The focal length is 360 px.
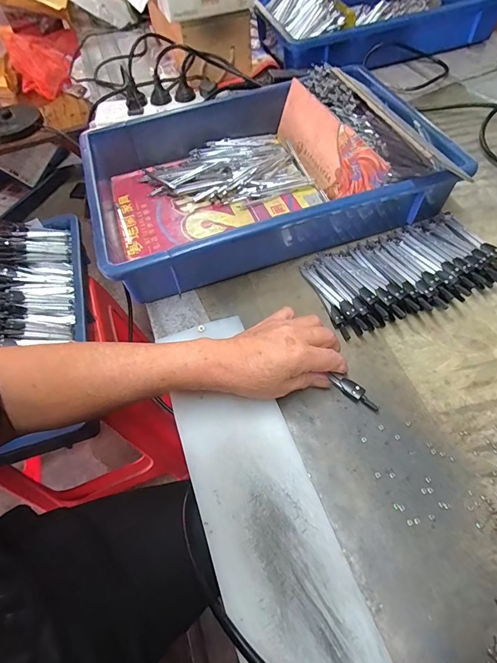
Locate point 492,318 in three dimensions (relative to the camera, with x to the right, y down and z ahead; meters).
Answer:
(0.256, -0.013, 0.378)

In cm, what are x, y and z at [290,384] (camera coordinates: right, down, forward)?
(3.7, 4.7, 31.9)

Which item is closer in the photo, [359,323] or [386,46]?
[359,323]

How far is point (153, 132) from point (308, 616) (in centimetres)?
57.9

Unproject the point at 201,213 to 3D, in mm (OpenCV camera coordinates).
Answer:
(-63, -160, 489)

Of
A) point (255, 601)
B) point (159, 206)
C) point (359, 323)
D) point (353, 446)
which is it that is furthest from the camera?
point (159, 206)

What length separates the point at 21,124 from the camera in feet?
2.73

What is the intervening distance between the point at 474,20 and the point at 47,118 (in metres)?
0.89

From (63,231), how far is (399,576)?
69.2 centimetres

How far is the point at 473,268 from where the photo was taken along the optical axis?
37.9cm

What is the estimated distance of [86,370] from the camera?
0.29 meters

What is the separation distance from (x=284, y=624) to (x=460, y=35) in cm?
91.6

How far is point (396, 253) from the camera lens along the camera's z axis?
41.2cm

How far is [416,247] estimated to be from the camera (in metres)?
0.41

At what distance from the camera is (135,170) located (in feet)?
1.78

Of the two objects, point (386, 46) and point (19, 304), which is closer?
point (19, 304)

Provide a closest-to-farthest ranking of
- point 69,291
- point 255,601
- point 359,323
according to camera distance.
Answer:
point 255,601 → point 359,323 → point 69,291

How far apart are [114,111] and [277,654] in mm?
733

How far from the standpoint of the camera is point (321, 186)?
19.40 inches

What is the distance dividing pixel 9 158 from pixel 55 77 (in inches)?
31.65

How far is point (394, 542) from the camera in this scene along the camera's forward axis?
0.907 ft

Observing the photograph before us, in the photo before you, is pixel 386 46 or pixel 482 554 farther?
pixel 386 46

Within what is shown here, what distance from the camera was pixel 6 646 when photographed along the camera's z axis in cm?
19.6
